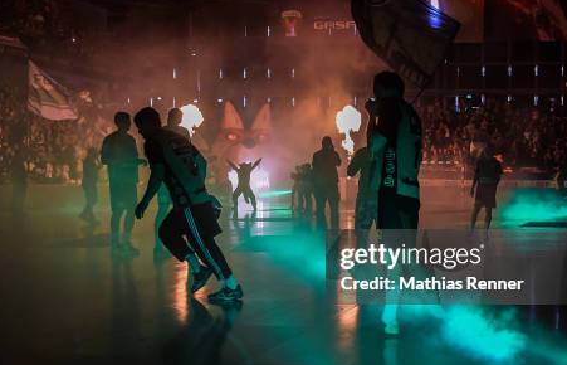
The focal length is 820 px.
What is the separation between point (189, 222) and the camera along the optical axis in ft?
24.0

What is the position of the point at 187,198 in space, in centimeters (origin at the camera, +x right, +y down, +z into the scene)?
(-85, 14, 734)

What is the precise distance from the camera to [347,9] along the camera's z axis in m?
25.7

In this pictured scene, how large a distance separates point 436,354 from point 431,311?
1452 millimetres

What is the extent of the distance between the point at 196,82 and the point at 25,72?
15.0m

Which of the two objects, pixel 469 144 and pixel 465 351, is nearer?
pixel 465 351

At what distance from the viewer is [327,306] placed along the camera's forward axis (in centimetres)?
714

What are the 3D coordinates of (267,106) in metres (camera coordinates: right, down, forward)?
(-0.74, -3.45, 37.34)

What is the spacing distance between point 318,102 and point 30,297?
29.9 meters

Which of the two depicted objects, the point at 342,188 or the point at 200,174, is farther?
the point at 342,188

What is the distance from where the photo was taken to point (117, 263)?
32.7 feet

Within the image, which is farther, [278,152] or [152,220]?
[278,152]

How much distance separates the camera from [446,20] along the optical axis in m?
8.49

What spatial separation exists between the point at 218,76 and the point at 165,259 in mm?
28048

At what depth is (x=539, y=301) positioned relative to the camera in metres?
7.63

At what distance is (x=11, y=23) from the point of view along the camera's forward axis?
891 inches

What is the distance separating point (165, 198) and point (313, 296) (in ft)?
12.8

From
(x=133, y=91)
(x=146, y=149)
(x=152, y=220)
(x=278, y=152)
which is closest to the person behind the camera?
(x=146, y=149)

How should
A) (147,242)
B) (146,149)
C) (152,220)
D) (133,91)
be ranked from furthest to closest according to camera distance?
(133,91) → (152,220) → (147,242) → (146,149)

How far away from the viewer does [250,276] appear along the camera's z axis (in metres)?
8.95

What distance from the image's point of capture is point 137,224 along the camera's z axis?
16318mm

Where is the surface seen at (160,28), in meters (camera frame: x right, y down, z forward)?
(-5.26, -6.57, 34.98)

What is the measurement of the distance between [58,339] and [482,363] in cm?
286
